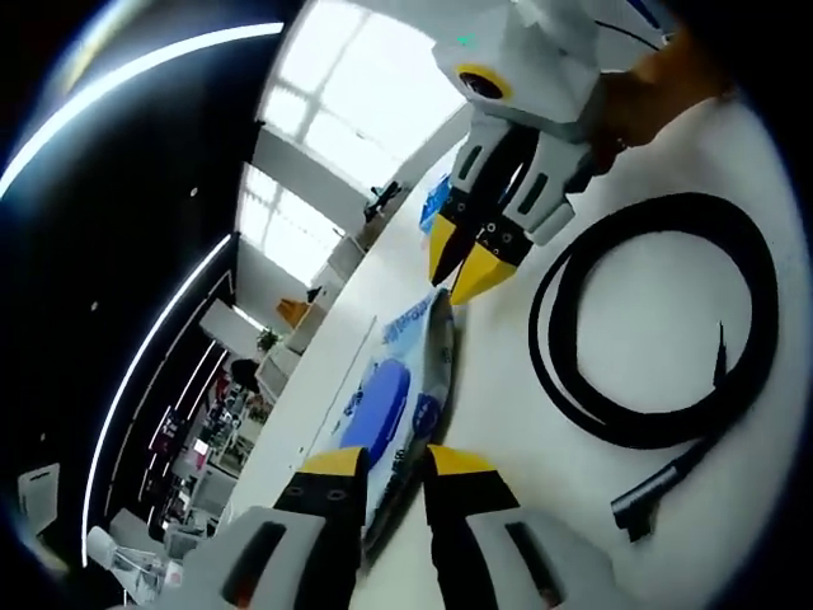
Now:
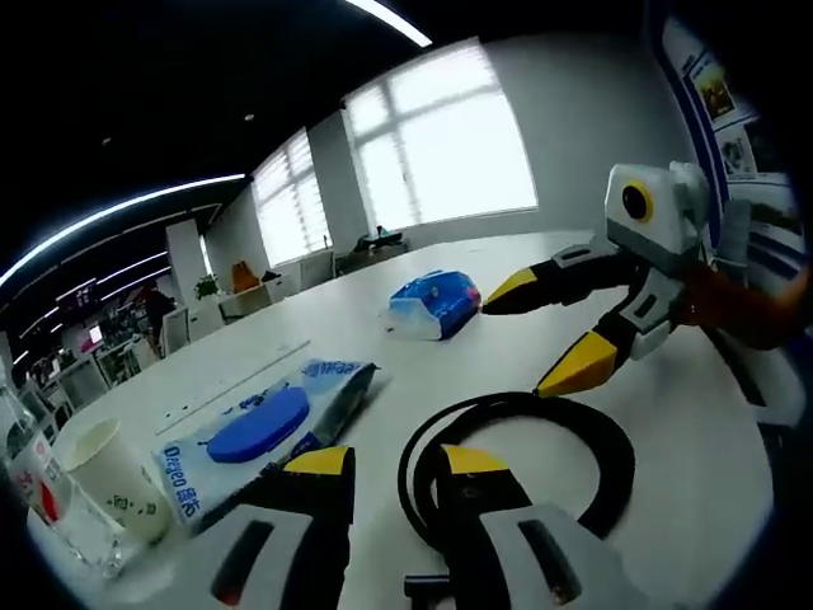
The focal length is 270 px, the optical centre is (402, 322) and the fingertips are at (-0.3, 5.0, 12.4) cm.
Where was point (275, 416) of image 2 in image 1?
[380, 401]
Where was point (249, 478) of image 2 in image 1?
[386, 480]
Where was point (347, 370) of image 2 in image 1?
[422, 311]
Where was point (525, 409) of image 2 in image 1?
[622, 232]
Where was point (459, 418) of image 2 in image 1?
[563, 280]
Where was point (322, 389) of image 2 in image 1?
[409, 345]
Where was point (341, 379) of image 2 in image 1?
[421, 323]
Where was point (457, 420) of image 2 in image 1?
[563, 282]
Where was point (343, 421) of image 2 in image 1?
[449, 360]
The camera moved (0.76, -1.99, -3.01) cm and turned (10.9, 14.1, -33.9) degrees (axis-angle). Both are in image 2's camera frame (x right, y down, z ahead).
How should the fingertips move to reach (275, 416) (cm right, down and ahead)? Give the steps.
Same point in image 1: (380, 401)
Lens distortion: too large to triangulate
Depth by eye: about 19.6 cm
Right of the camera: about -10.6 cm
Down from the camera: about 7.8 cm
From the fingertips = (right, down, depth) - fingertips = (-10.6, 7.8, 19.6) - (-0.3, 5.0, 12.4) = (-10.3, 2.8, 7.2) cm
Is that point where the fingertips would close? no
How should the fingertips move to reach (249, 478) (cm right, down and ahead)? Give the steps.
Same point in image 1: (386, 480)
Lens distortion: too large to triangulate
Depth by eye: about 13.5 cm
Right of the camera: about -10.1 cm
Down from the camera: about 10.3 cm
From the fingertips = (right, down, depth) - fingertips = (-10.1, 10.3, 13.5) - (-0.3, 5.0, 12.4) = (-9.8, 5.3, 1.1) cm
Is that point where the fingertips would close? no
